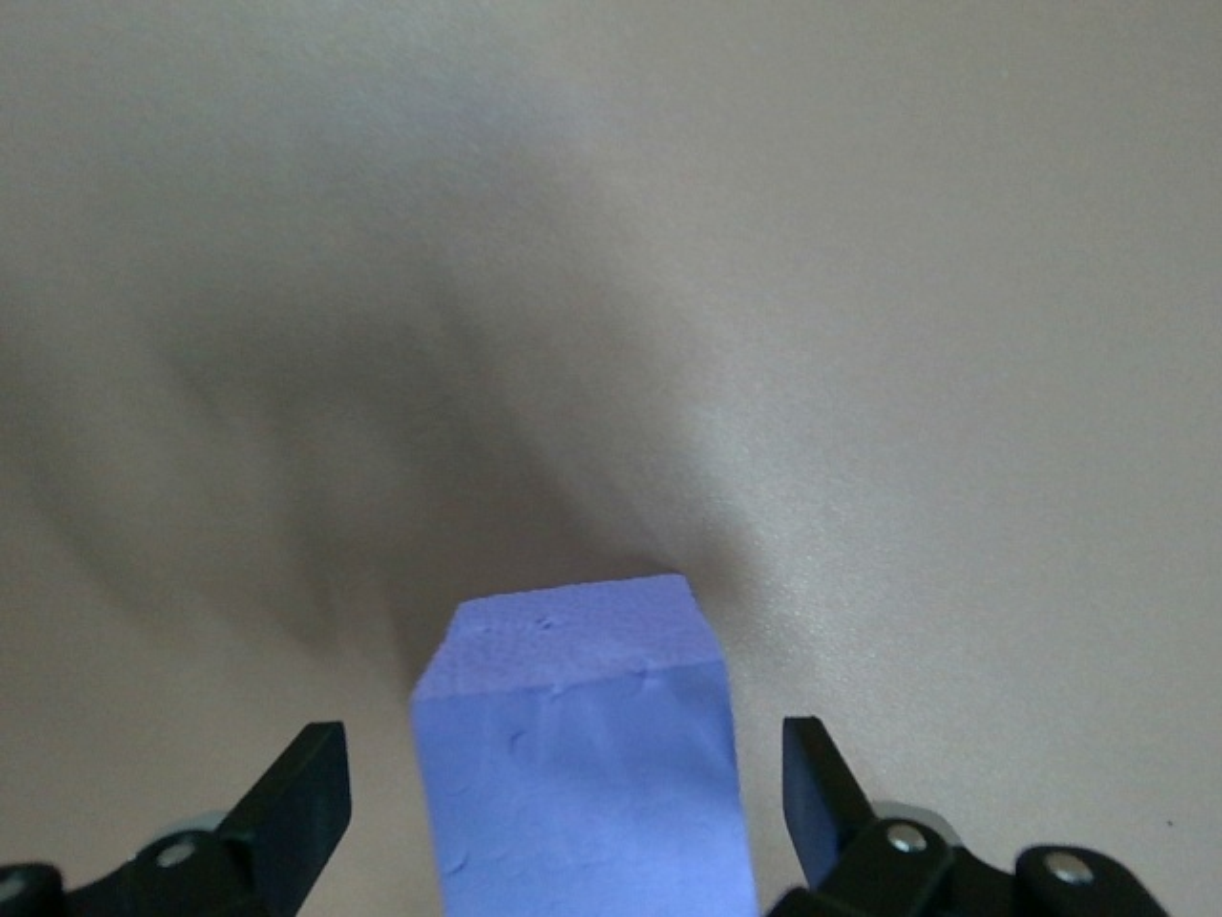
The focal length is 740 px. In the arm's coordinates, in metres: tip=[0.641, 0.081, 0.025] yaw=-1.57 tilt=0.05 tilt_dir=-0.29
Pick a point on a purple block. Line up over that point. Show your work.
Purple block: at (569, 707)
Going straight down, the gripper lands at: (567, 730)
Error right in the picture ≈ 0.002 m
Error up in the picture ≈ 0.018 m
Picture right, in the arm's axes = (cos(yaw), sin(yaw)) = (cos(-1.57), sin(-1.57)) = (0.001, -1.000)
Picture up, in the arm's axes = (-sin(yaw), cos(yaw)) = (1.000, 0.001)
Move = error right × picture right + error up × picture up = 0.002 × (0.001, -1.000) + 0.018 × (1.000, 0.001) = (0.018, -0.002) m
Target = tip + move = (0.641, 0.081) + (0.018, -0.002) = (0.659, 0.079) m
Length of the move = √(0.018² + (-0.002)²) = 0.018 m
Lined up already (within 0.02 m)? 0.018 < 0.02, so yes
